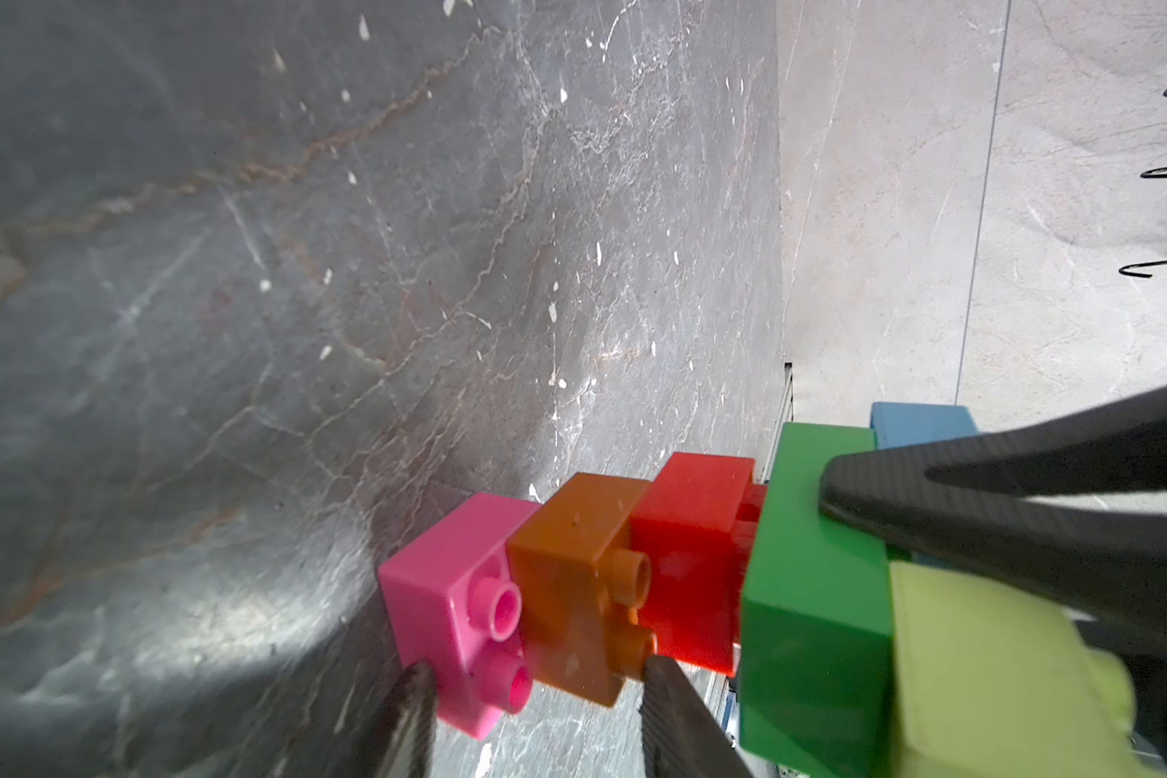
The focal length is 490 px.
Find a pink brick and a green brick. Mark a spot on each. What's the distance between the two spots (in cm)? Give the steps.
Pink brick: at (453, 598), depth ≈ 7.9 cm
Green brick: at (816, 595), depth ≈ 6.8 cm
Gap across the image ≈ 5.3 cm
Depth gap = 7.9 - 6.8 = 1.1 cm
Total distance = sqrt(gap across the image^2 + depth gap^2) = sqrt(5.3^2 + 1.1^2) = 5.4 cm
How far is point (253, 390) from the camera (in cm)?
6.7
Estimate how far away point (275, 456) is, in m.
0.070
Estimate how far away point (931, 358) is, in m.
0.584
